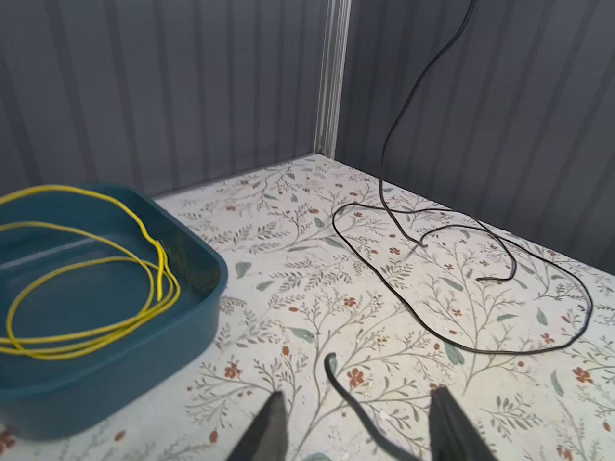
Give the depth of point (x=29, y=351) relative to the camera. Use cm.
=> 28.3
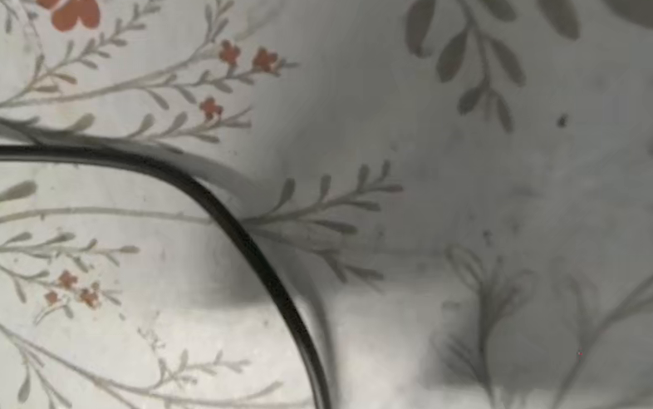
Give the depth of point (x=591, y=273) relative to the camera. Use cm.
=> 10.1
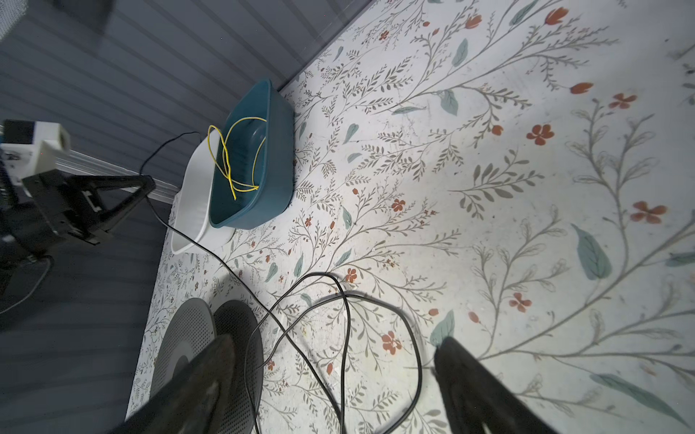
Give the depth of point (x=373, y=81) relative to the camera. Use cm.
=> 34.1
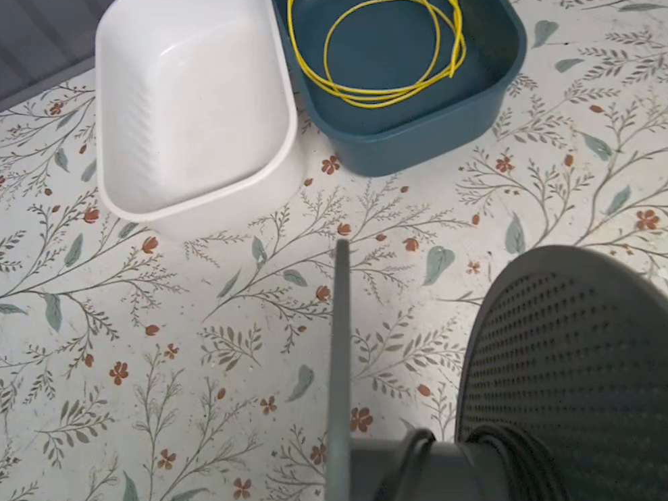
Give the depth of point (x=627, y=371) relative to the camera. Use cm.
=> 9.6
